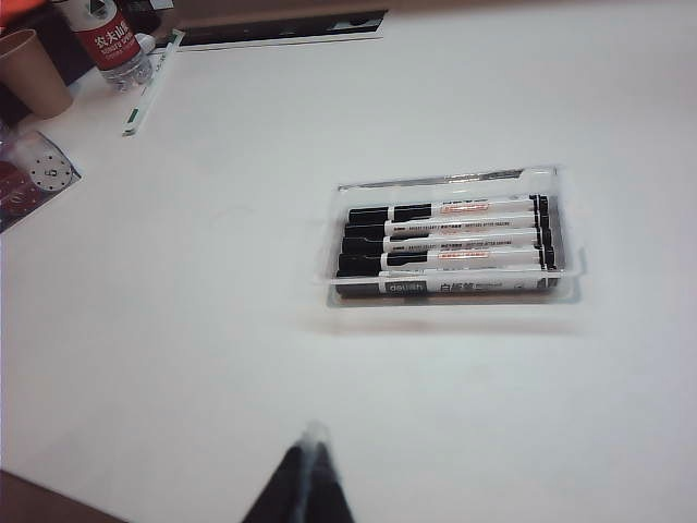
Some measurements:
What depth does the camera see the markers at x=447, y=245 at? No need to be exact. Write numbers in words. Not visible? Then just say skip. thirty-four centimetres
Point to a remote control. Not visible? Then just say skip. skip
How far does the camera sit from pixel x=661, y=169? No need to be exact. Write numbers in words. thirty-six centimetres
